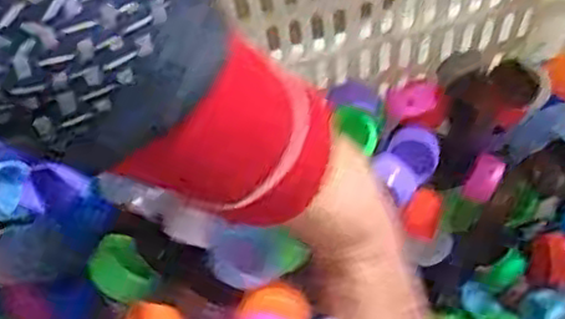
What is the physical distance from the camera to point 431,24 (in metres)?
0.461

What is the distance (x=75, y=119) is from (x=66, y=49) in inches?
1.06

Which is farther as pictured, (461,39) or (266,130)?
(461,39)

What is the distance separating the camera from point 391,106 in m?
0.504

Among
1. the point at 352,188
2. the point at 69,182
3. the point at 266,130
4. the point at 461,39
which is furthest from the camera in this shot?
the point at 461,39

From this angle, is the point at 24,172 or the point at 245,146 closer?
the point at 245,146

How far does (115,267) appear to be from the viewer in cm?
38.5

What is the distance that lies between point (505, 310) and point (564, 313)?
0.042 meters

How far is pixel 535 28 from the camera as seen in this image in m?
0.501

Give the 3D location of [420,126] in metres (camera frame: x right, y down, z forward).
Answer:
(0.088, -0.021, 0.495)

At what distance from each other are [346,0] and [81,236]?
0.639ft

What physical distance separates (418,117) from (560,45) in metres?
0.108

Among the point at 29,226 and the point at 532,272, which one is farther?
the point at 532,272

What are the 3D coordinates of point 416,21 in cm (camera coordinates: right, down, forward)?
(7.9, -8.1, 45.8)

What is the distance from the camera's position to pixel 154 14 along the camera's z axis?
26.8 centimetres

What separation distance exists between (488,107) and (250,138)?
9.35 inches

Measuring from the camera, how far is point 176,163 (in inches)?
12.59

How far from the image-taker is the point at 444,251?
0.539m

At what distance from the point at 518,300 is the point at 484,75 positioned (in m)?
0.152

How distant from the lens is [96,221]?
437 millimetres

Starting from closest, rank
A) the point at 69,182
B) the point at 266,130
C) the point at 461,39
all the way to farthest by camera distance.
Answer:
the point at 266,130, the point at 69,182, the point at 461,39

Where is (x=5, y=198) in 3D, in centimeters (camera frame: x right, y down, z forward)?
(-15.4, 2.2, 44.4)

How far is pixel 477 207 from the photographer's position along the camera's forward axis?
52.0 cm
